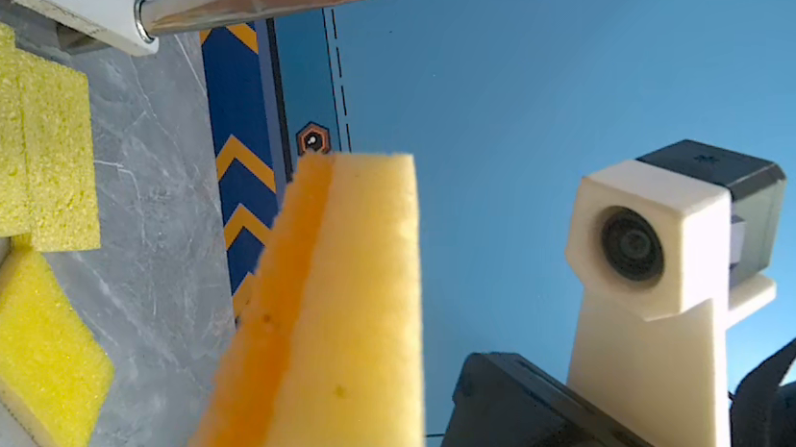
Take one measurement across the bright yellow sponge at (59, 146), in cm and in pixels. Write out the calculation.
Real size ≈ 12.1 cm
Edges: (57, 251), (61, 66)
Apparent size = √((61 - 57)² + (251 - 66)²) = 185 px
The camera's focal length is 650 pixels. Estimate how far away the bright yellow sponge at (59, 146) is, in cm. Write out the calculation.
Distance from the camera = focal length × real size / apparent size = 650 × 12.1 / 185 = 42.5 cm
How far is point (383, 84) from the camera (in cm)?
78.4
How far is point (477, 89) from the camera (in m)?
0.760
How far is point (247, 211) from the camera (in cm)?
82.3
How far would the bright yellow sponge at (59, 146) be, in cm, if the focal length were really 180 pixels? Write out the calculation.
Distance from the camera = focal length × real size / apparent size = 180 × 12.1 / 185 = 11.8 cm
